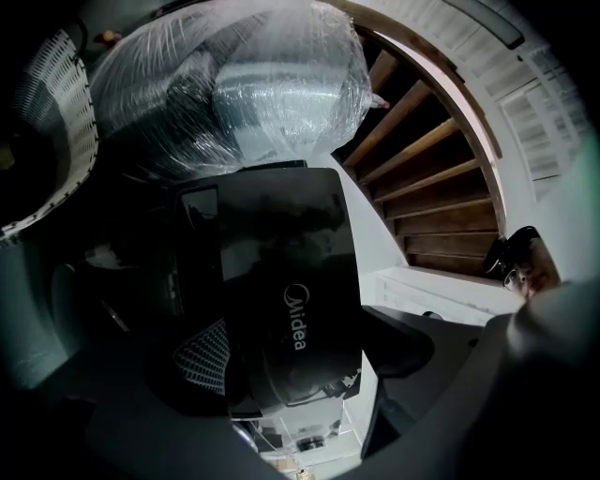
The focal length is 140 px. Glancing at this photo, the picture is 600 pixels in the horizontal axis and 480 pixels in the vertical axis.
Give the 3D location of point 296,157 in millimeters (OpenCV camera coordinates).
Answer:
(-6, -350, 548)

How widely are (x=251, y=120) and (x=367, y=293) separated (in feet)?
10.355

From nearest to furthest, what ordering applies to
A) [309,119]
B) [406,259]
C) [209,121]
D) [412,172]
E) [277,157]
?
[209,121] → [309,119] → [277,157] → [412,172] → [406,259]

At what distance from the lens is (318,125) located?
0.347m

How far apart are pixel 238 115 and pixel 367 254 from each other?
70.68 inches

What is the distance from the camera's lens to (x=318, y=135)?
39.7 centimetres

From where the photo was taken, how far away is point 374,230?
5.339ft

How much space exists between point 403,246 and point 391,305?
4.118ft

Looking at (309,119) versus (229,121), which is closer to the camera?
(229,121)

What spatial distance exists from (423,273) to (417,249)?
28.9 centimetres

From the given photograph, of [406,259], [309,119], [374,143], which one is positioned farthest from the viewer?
[406,259]

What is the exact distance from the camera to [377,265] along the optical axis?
1.683 m

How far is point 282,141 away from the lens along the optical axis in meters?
0.403

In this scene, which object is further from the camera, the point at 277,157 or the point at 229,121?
the point at 277,157

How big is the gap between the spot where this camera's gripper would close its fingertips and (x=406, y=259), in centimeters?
212.9

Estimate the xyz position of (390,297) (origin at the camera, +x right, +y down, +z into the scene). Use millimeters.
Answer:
(1666, 1051, 2186)

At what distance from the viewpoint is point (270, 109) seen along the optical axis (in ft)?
0.879

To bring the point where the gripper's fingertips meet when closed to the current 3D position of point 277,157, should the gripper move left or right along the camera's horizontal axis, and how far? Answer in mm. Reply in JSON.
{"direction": "left", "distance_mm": 91}

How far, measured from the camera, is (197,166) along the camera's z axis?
1.401 feet

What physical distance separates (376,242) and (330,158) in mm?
1179

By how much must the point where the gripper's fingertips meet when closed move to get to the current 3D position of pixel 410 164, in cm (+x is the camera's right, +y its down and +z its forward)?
(94.9, -69.6, 82.9)

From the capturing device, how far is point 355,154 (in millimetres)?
1269

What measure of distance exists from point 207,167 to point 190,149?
143 millimetres

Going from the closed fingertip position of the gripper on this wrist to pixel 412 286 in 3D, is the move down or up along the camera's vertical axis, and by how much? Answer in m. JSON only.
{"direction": "down", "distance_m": 0.547}

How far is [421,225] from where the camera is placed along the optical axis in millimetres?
1202

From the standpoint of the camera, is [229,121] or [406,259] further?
[406,259]

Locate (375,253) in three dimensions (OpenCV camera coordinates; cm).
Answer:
(98.2, 17.8, 166.3)
